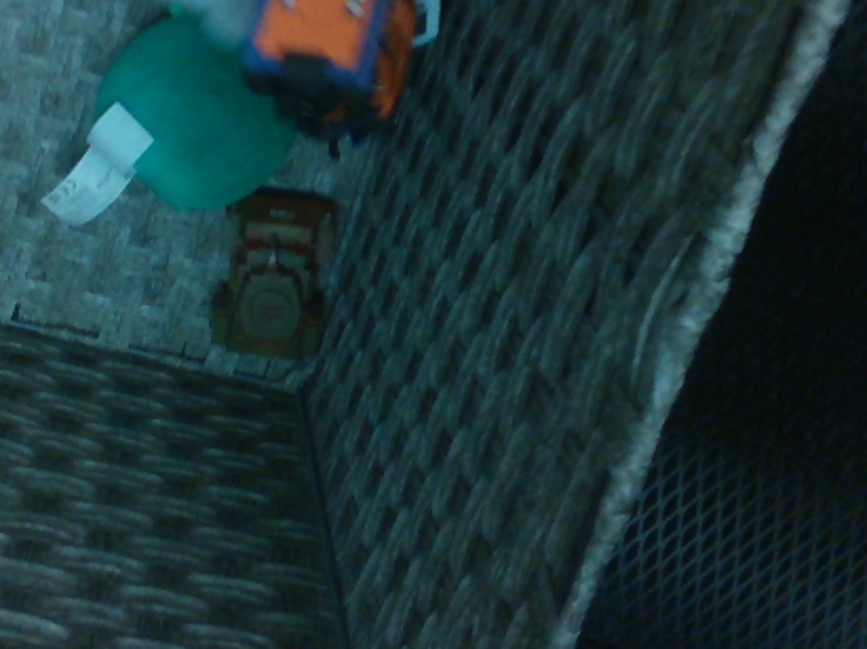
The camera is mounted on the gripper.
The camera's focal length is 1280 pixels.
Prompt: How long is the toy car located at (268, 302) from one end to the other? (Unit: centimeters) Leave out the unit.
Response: 7.6

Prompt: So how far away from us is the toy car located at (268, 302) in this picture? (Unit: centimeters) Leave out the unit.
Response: 56.9

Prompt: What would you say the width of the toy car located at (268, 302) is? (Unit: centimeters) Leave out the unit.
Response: 4.2

